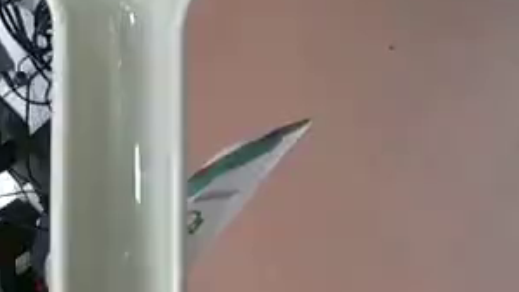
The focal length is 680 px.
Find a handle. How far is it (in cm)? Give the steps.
Pixel: (118, 185)
Edges: (52, 267), (183, 267)
Size in the image = 183 - 52 = 131 px
Actual size: about 2.8 cm
Distance from the camera = focal length * actual size / size in the image = 680 * 2.8 / 131 = 14.5 cm
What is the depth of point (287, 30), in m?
0.562
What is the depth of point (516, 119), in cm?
45.8
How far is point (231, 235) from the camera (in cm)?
77.7
